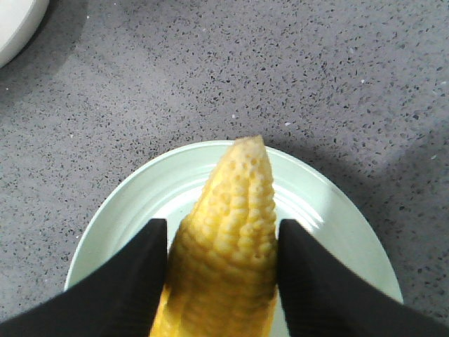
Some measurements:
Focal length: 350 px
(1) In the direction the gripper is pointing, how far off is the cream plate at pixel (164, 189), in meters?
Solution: 0.101 m
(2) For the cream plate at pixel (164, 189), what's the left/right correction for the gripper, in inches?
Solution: left by 1.5 in
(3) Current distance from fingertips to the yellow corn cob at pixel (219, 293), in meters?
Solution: 0.017 m
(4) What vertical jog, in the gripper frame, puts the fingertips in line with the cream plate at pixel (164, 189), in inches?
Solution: down by 1.1 in
